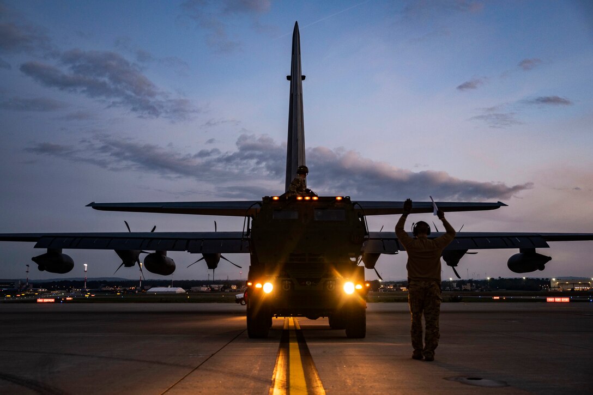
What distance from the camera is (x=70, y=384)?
6.76 m

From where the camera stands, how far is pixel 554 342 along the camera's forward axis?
11.7 metres

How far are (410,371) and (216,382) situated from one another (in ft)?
8.90

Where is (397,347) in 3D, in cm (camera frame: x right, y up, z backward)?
(201, -298, -1095)

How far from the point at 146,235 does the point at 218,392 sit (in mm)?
19915

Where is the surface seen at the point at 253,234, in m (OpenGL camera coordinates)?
(-1.06, -0.90, -13.67)

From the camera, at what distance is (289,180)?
84.1ft

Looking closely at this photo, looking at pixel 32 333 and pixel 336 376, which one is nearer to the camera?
pixel 336 376

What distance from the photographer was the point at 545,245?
24672 millimetres

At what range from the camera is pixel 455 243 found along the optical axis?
81.7 feet

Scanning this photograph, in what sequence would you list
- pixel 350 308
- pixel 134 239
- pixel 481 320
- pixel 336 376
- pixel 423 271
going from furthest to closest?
pixel 134 239, pixel 481 320, pixel 350 308, pixel 423 271, pixel 336 376

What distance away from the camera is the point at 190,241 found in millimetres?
24828

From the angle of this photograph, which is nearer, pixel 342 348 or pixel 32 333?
pixel 342 348

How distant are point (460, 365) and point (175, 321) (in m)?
14.6

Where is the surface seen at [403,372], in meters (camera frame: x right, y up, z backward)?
(1.48, -2.42, -7.64)

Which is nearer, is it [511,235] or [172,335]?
[172,335]

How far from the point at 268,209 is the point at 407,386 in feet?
26.2

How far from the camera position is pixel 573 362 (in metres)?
8.48

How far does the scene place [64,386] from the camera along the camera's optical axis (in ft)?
21.6

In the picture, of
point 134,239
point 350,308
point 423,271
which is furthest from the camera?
point 134,239

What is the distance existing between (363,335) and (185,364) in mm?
5695

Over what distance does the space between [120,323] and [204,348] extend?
967 centimetres

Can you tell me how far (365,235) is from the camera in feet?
44.8
